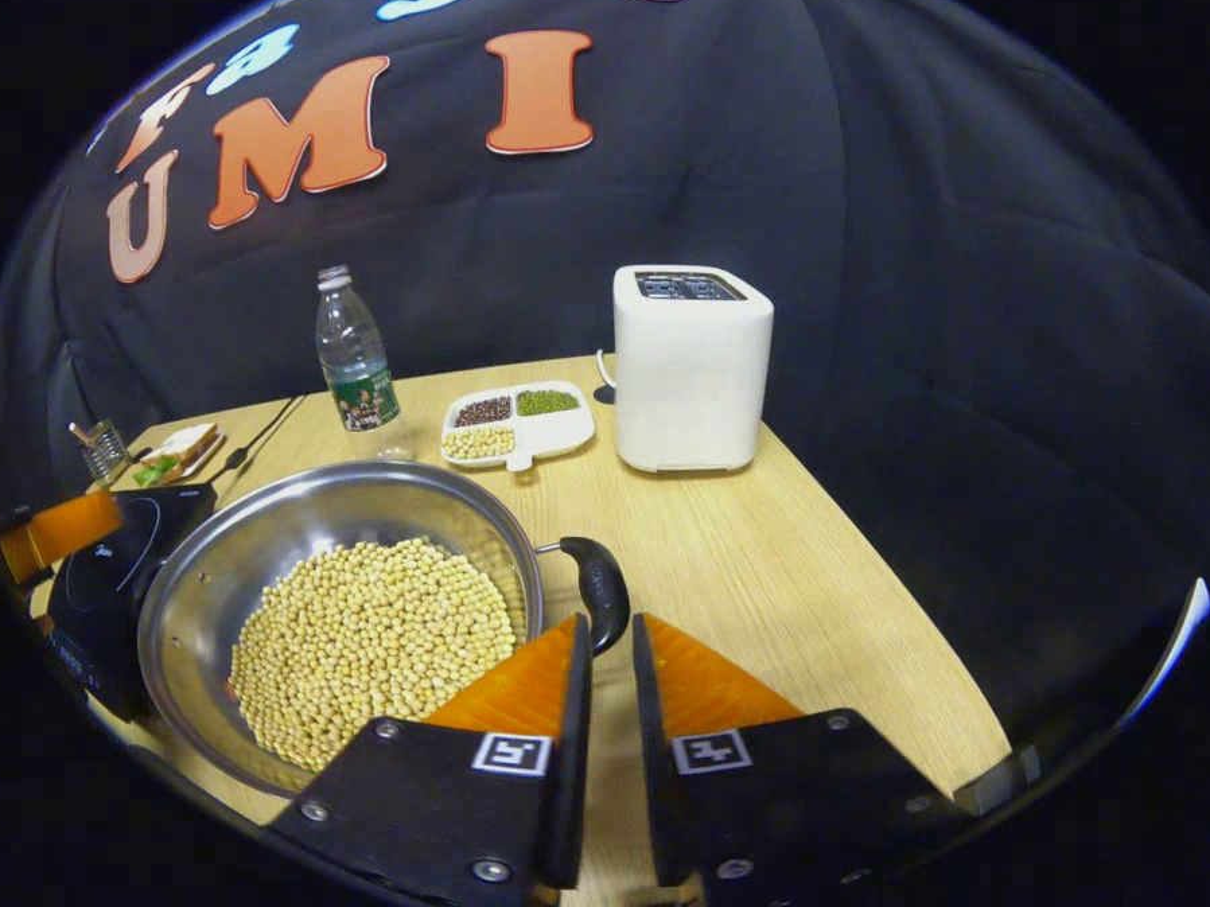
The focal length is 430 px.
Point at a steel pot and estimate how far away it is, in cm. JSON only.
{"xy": [333, 510], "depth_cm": 25.8}
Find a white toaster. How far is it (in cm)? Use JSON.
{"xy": [691, 369], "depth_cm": 29.7}
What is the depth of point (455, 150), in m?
0.478
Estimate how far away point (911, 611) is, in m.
0.209
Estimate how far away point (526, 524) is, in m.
0.317
